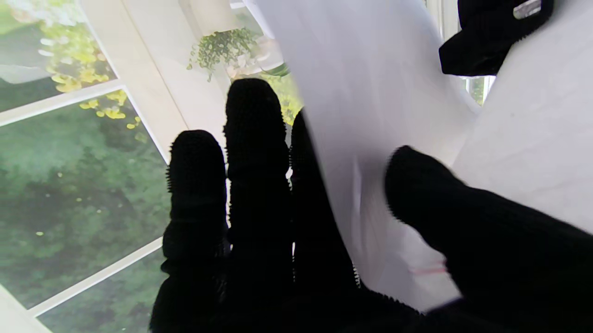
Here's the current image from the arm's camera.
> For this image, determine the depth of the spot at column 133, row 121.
0.332 meters
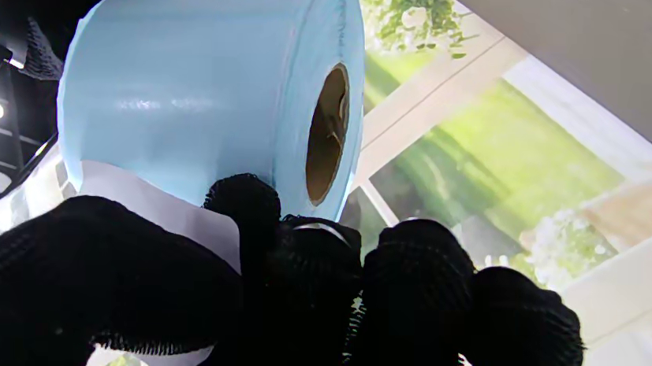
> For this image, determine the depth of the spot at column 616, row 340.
0.376 meters
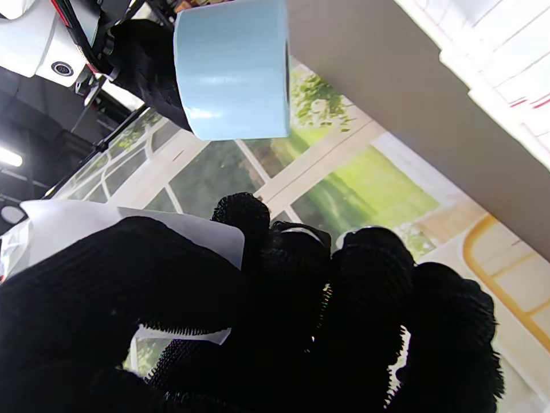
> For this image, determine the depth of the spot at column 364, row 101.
0.569 meters
